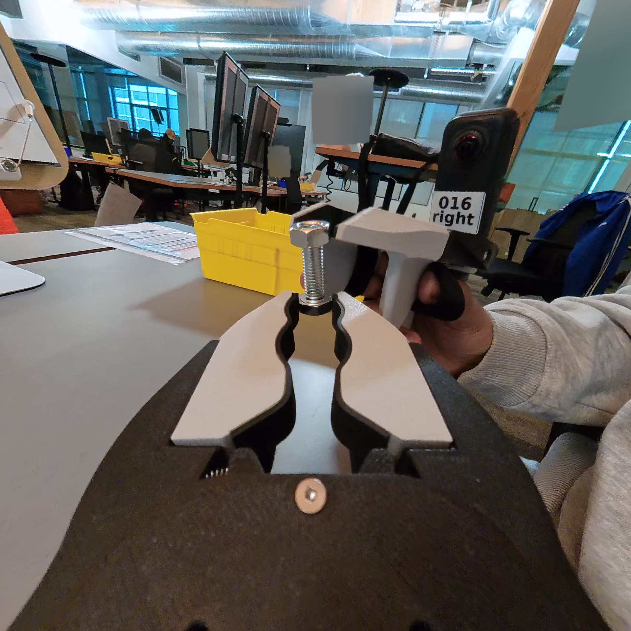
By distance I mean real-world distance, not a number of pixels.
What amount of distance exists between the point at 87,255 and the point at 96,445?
0.434 meters

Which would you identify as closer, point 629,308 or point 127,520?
point 127,520

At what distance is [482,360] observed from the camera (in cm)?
22.1

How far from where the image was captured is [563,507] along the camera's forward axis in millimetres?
203

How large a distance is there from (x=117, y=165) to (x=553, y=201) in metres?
7.237

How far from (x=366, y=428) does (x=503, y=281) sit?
221.7 centimetres

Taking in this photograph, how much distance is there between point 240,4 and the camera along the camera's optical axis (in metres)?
3.787

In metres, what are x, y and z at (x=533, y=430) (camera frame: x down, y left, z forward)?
(0.532, -1.008, 1.226)

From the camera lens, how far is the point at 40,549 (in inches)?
5.02

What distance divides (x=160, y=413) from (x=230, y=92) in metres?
1.254

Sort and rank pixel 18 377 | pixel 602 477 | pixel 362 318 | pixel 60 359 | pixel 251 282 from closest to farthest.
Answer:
pixel 362 318, pixel 602 477, pixel 18 377, pixel 60 359, pixel 251 282

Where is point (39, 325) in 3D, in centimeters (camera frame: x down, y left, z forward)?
(1.1, 28.7, 27.5)

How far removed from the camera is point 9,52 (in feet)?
0.986

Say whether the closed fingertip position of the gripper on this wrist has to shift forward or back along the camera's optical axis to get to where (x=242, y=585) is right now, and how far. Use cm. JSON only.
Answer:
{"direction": "back", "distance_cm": 10.4}

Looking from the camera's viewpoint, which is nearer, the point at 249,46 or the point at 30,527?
the point at 30,527

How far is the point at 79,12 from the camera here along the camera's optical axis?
180.20 inches

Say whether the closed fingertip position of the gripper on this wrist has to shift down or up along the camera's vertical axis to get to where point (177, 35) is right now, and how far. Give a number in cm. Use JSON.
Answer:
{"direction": "up", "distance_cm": 509.9}

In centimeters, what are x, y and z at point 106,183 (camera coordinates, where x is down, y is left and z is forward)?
(-197.3, 311.8, 395.8)

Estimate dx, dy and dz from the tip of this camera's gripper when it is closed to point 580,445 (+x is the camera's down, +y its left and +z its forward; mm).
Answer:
(139, -265, 119)

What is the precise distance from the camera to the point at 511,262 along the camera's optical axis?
2.087 m

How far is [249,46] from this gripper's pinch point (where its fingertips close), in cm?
641.7

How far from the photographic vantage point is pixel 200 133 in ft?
10.195

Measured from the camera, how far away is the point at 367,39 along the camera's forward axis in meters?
3.921

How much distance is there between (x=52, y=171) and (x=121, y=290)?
159 millimetres

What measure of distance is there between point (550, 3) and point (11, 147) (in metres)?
3.201

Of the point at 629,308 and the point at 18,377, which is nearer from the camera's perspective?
the point at 18,377

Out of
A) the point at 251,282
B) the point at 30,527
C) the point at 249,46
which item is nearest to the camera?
the point at 30,527
